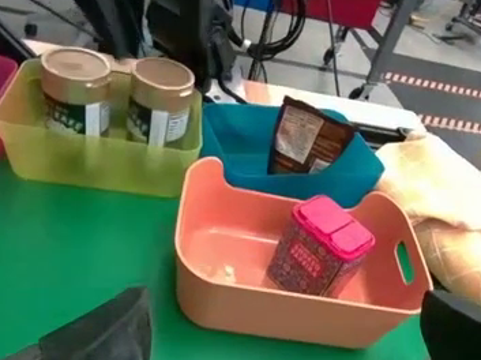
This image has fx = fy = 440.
**Question:** Judging by the image, which way, down or up, should the lime tray at 14,139 go to reach the salmon plastic tray at 218,303?
**Answer:** down

**Question:** To bring the salmon plastic tray at 218,303 to the lime tray at 14,139, should the robot move it toward the left or the right side of the image?
**Answer:** left

**Question:** Would the gripper's fingertips stop short of the salmon plastic tray at 218,303 on a forward move of 3.3 inches? Answer yes or no.
**Answer:** yes

